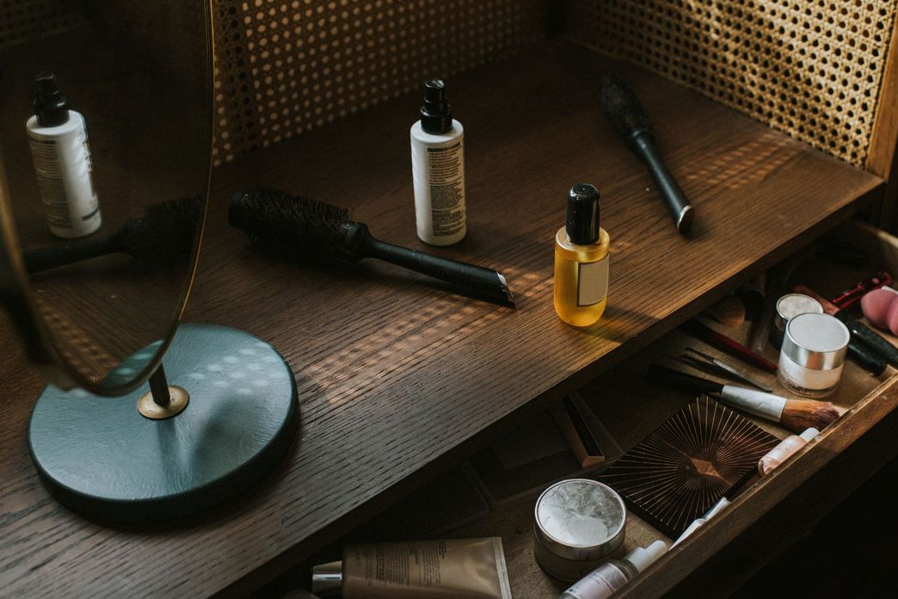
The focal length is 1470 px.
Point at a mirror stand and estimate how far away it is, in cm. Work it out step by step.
Pixel: (169, 429)
Endpoints: (42, 476), (293, 383)
Span in pixels = √((293 - 42)² + (476 - 383)²) = 268 px
Actual span ≈ 17.1 cm
Depth = focal length · actual span / span in pixels = 1470 · 17.1 / 268 = 93.8 cm
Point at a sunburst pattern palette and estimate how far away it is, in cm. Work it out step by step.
Pixel: (688, 464)
Endpoints: (626, 501), (757, 426)
Span in pixels = √((757 - 626)² + (501 - 426)²) = 151 px
Actual span ≈ 10.8 cm
Depth = focal length · actual span / span in pixels = 1470 · 10.8 / 151 = 105.1 cm
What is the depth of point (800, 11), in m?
1.243
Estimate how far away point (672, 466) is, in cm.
105.6
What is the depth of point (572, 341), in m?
1.049
